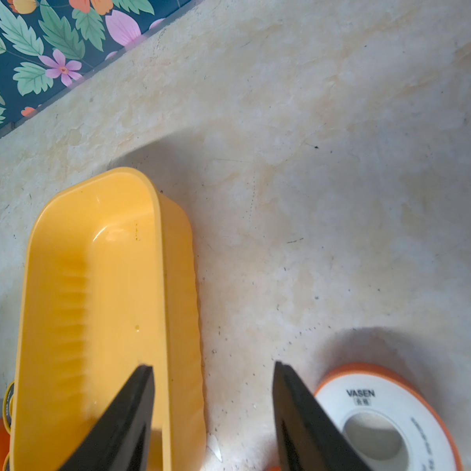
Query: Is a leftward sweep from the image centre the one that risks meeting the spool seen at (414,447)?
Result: No
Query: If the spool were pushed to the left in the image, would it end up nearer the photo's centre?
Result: Yes
